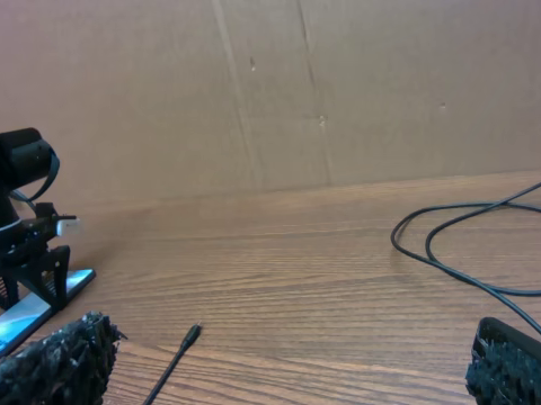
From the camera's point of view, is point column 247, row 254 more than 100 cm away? no
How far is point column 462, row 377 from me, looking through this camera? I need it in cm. 26.4 cm
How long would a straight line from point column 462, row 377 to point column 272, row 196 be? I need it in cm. 45.8 cm
